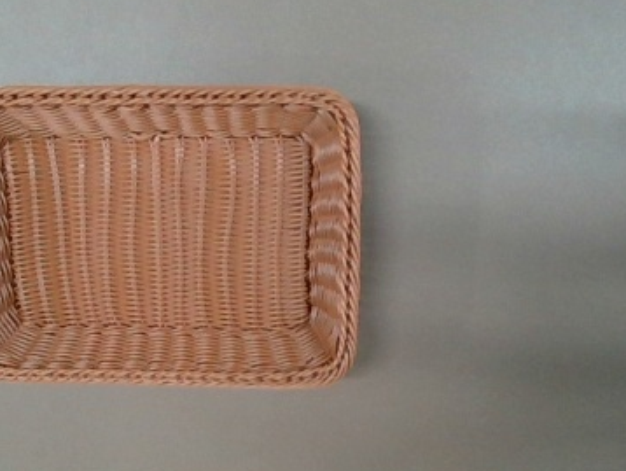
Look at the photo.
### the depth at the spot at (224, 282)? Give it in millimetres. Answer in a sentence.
The range from the camera to the spot at (224, 282) is 614 millimetres.

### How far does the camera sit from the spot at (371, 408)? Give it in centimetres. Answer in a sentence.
The depth of the spot at (371, 408) is 63.4 centimetres.

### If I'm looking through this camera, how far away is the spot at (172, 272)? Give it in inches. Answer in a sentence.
The spot at (172, 272) is at a depth of 24.0 inches.

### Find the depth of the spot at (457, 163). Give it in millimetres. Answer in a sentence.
From where the picture was taken, the spot at (457, 163) is about 612 millimetres away.

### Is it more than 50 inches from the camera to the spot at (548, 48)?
No

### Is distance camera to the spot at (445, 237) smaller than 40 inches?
Yes

